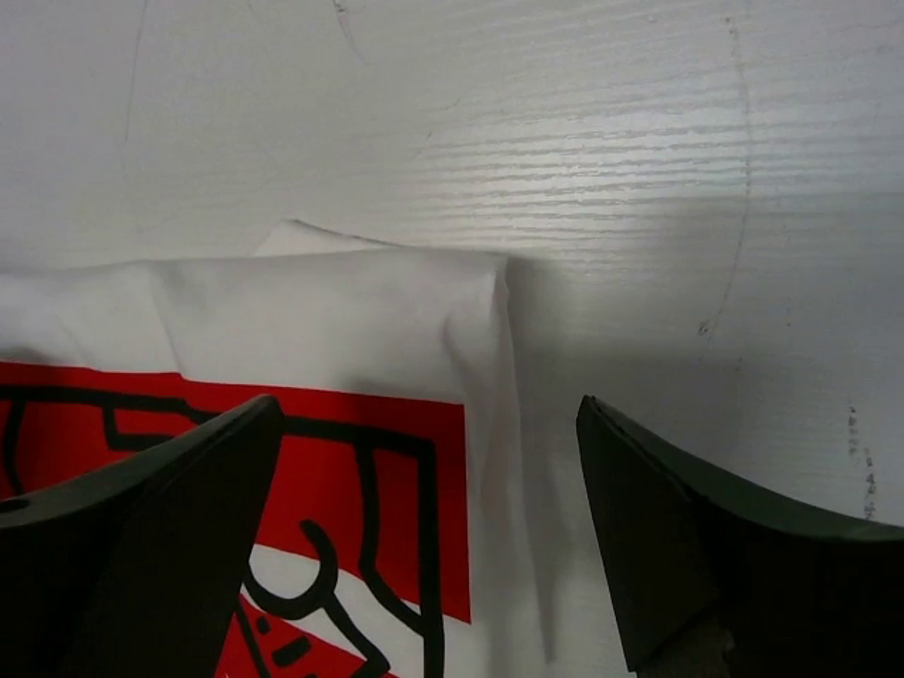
To line up with the red graphic at 372,466, the gripper must shift left.
By my estimate, the red graphic at 372,466 is 17 cm from the camera.
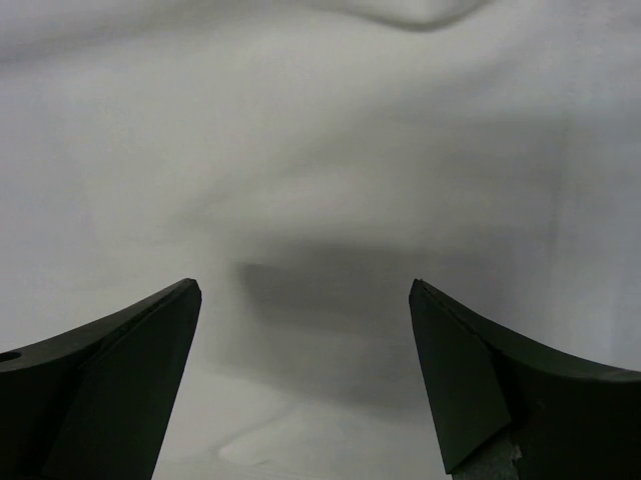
By my estimate, the white t-shirt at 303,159 is 15 cm from the camera.
